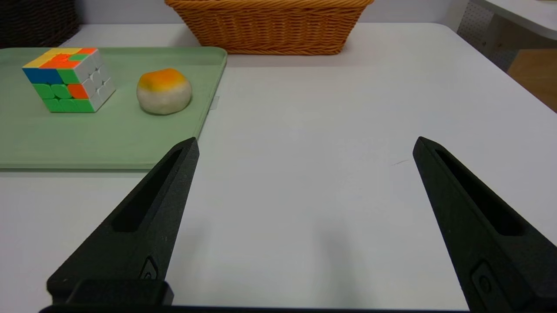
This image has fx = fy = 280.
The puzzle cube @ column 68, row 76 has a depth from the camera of 11.8 inches.
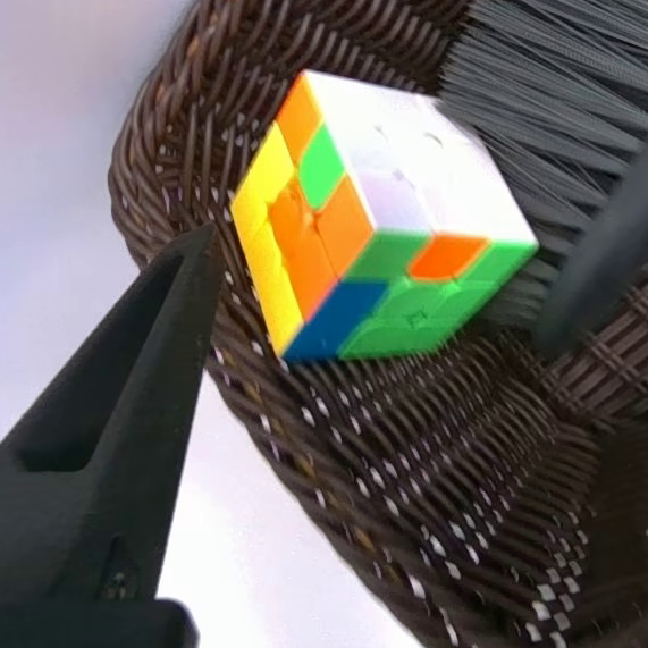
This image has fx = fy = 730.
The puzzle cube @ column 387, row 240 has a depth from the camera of 6.6 inches.
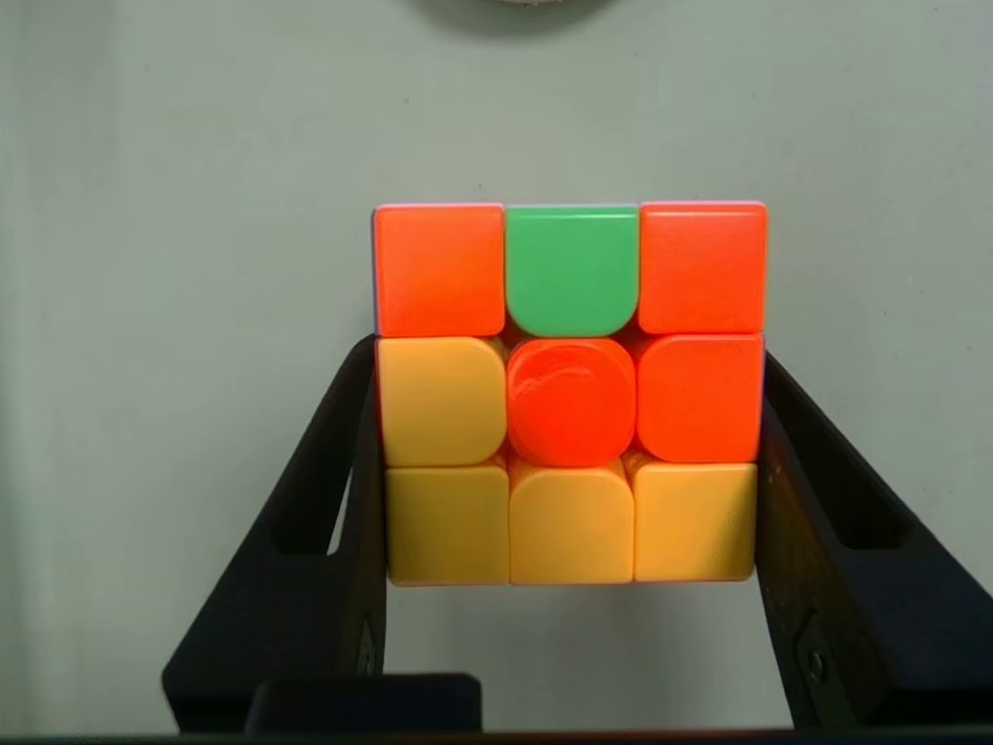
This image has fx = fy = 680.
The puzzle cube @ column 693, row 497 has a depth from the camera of 4.2 inches.
